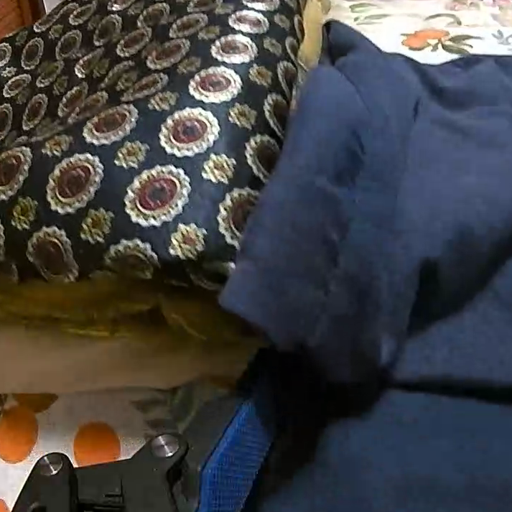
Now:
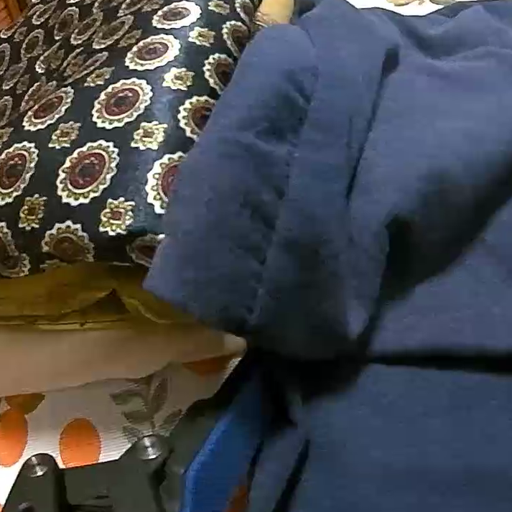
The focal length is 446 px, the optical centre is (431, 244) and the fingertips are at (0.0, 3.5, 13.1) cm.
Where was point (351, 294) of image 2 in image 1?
[384, 327]
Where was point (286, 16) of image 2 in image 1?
[315, 52]
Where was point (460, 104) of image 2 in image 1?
[477, 160]
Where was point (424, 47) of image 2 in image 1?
[440, 97]
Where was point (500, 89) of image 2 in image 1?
out of view
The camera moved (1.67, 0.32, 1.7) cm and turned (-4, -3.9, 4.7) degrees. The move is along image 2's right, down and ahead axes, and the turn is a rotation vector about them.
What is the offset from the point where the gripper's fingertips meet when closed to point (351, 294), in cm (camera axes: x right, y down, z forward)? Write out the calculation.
Same point in image 1: (384, 327)
Lens distortion: small
Without the rotation = (384, 327) rotated by (4, 3.9, -4.7) degrees = (420, 297)
Parallax in x = 420 − 351 = 69 px
Pixels from centre = 420 − 431 = -11 px
Depth = (focal length × move right − pixels from centre × move ahead) / parallax = (446 × 1.67 − (-11) × 1.7) / 69 = (744.82 − (-18.7)) / 69 = 763.52 / 69 = 11.1 cm
Right of the camera = (x − centre x) × depth / focal length = (351 − 431) × 11.1 / 446 = -2.0 cm
Down from the camera = (y − centre y) × depth / focal length = (294 − 244) × 11.1 / 446 = 1.2 cm
Offset = (right, down, depth) − fingertips = (-2.0, 1.2, 11.1) − (0.0, 3.5, 13.1) = (-2.0, -2.3, -2.0) cm
Would the fingertips close on that exact spot? no
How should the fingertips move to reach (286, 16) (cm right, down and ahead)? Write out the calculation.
Same point in image 1: (315, 52)
Lens distortion: too large to triangulate
Estimated depth ≈ 18.4 cm
Right of the camera ≈ -6.9 cm
Down from the camera ≈ -10.9 cm
Offset = (right, down, depth) − fingertips = (-6.9, -10.9, 18.4) − (0.0, 3.5, 13.1) = (-6.9, -14.4, 5.3) cm
Would the fingertips close on that exact spot? no
